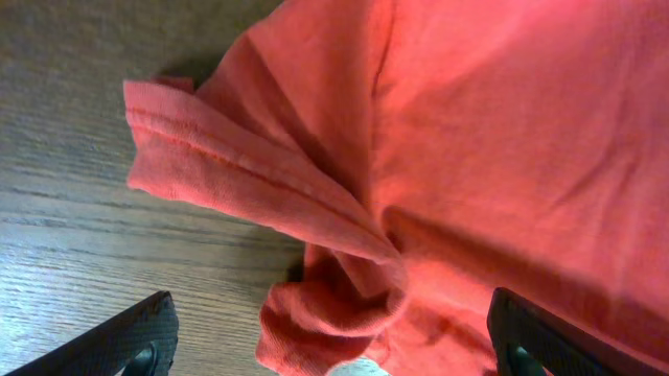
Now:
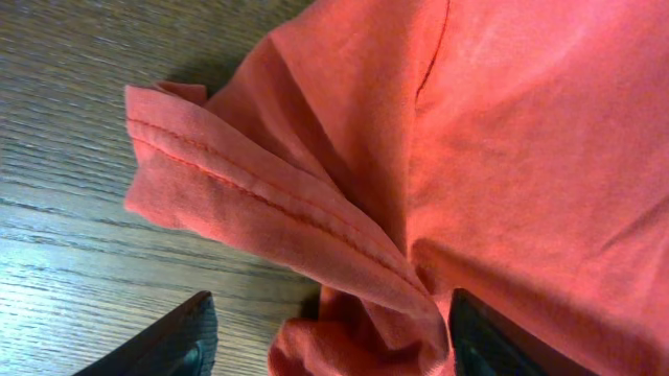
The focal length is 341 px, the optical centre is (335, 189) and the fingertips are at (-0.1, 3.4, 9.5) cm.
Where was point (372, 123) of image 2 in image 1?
[337, 105]
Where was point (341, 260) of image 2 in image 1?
[316, 217]
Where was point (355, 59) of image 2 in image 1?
[320, 50]
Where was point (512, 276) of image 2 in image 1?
[475, 237]
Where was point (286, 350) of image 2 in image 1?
[276, 307]
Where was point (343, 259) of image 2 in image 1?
[317, 216]
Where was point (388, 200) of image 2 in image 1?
[355, 171]
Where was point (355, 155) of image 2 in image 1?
[325, 132]
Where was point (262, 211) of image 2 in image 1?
[246, 179]
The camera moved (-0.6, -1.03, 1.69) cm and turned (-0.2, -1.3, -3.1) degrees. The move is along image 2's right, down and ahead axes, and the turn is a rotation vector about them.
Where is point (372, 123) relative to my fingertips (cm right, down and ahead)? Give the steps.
Same point in image 1: (337, 105)
Lens distortion: small
Corrected for the turn = (337, 105) rotated by (0.2, 1.3, 3.1) degrees = (349, 104)
Shift in x = 349 - 372 = -23 px
Pixels from centre = 349 - 335 = 14 px
Depth = (focal length * move right - pixels from centre * move ahead) / shift = (341 * (-0.6) - 14 * 1.69) / (-23) = (-204.6 - 23.66) / (-23) = -228.26 / (-23) = 9.9 cm
Right of the camera = (x - centre x) * depth / focal length = (372 - 335) * 9.9 / 341 = 1.1 cm
Down from the camera = (y - centre y) * depth / focal length = (123 - 189) * 9.9 / 341 = -1.9 cm
Offset = (right, down, depth) - fingertips = (1.1, -1.9, 9.9) - (-0.1, 3.4, 9.5) = (1.2, -5.3, 0.4) cm
Between the fingers? no
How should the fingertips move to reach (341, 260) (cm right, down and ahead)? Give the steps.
Same point in image 1: (316, 217)
Lens distortion: small
Corrected for the turn = (316, 217) rotated by (0.2, 1.3, 3.1) degrees = (322, 215)
Shift in y = 215 - 260 = -45 px
Pixels from centre = 215 - 189 = 26 px
Depth = (focal length * move down - pixels from centre * move ahead) / shift = (341 * (-1.03) - 26 * 1.69) / (-45) = (-351.23 - 43.94) / (-45) = -395.17 / (-45) = 8.8 cm
Right of the camera = (x - centre x) * depth / focal length = (341 - 335) * 8.8 / 341 = 0.2 cm
Down from the camera = (y - centre y) * depth / focal length = (260 - 189) * 8.8 / 341 = 1.8 cm
Offset = (right, down, depth) - fingertips = (0.2, 1.8, 8.8) - (-0.1, 3.4, 9.5) = (0.3, -1.6, -0.7) cm
Between the fingers? maybe
